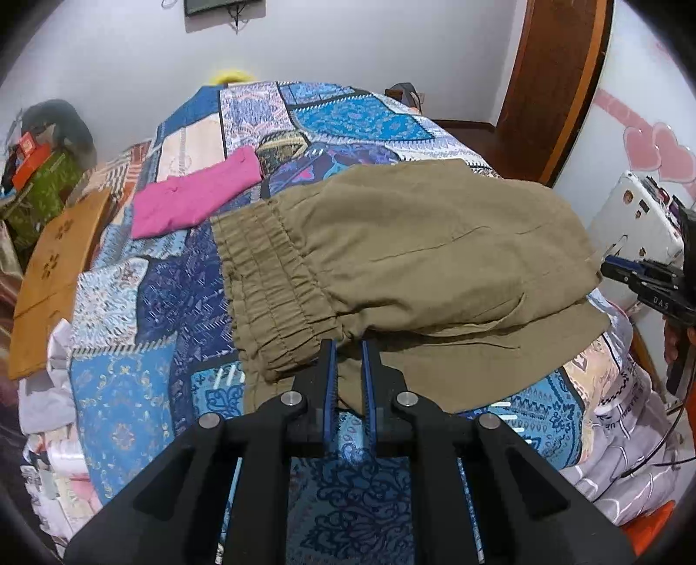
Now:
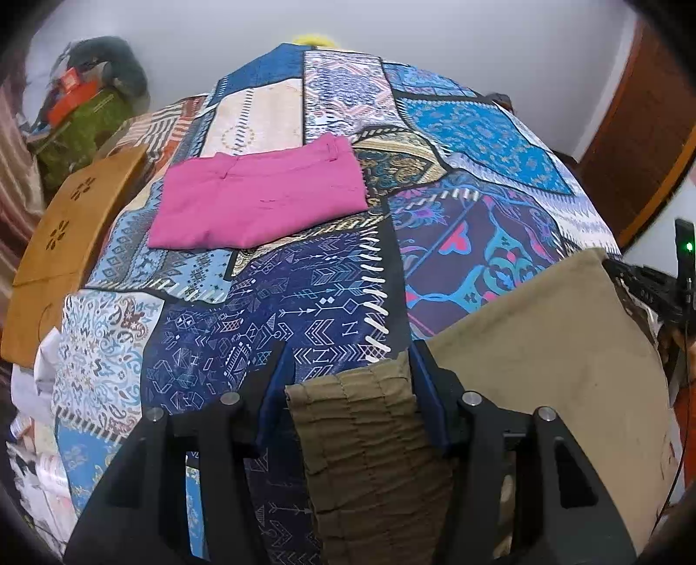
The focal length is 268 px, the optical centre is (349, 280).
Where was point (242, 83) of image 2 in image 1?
[177, 125]
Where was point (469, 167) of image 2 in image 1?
[325, 139]
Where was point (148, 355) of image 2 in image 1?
[141, 287]
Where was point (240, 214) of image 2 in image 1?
[189, 206]
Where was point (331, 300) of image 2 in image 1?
hidden
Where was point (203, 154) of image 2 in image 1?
[159, 180]
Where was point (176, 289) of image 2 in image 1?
[155, 253]
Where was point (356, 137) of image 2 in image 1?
[258, 144]
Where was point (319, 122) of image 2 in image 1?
[234, 141]
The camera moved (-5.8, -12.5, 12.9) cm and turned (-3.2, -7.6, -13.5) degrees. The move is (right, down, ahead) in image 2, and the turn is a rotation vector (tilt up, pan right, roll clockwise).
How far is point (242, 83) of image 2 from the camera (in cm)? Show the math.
Match in image 1: (177, 125)
Lens distortion: too large to triangulate
Depth by eye ≈ 39.9 cm
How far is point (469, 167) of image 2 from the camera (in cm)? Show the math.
Match in image 1: (325, 139)
Lens distortion: too large to triangulate
Depth by eye ≈ 24.5 cm
